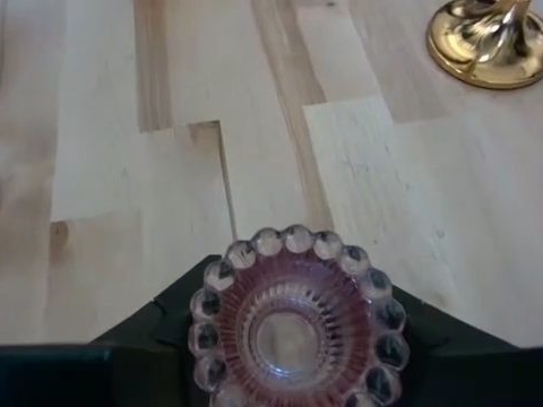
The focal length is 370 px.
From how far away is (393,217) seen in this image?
0.17 m

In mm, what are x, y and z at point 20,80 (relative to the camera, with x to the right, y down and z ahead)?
(-149, -73, 206)

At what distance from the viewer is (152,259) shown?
0.535ft

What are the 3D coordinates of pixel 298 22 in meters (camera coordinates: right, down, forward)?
(0.016, -0.111, 0.226)

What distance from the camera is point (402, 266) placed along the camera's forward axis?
6.47 inches

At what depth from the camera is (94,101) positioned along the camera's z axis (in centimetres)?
20.0

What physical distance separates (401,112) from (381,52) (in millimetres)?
43

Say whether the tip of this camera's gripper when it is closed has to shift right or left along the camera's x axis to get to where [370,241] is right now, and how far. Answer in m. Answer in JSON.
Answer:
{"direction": "right", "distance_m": 0.043}

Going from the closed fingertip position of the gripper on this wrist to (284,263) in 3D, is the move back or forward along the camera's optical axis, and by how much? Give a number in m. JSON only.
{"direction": "back", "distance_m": 0.033}

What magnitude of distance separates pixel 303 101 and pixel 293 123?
1.6 cm

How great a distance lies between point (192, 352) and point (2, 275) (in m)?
0.14

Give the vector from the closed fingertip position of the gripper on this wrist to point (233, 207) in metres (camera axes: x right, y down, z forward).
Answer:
(-0.020, -0.018, 0.064)

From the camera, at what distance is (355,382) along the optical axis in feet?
0.23

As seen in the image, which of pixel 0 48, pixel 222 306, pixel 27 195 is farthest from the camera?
pixel 0 48

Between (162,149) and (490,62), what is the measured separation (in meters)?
0.18

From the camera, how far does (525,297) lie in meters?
0.16

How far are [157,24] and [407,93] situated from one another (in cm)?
15.6

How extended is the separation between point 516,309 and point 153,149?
0.591 ft

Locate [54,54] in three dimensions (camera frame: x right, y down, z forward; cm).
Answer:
(-13.3, -9.1, 21.4)

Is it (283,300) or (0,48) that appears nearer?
(283,300)

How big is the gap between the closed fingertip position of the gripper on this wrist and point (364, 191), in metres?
0.09

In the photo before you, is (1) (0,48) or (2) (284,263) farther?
(1) (0,48)

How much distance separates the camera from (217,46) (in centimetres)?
21.7

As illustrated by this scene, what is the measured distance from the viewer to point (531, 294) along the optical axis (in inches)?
6.32

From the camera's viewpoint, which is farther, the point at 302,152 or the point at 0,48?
the point at 0,48

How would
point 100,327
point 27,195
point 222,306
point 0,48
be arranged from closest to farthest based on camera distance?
point 222,306, point 100,327, point 27,195, point 0,48

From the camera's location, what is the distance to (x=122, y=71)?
209mm
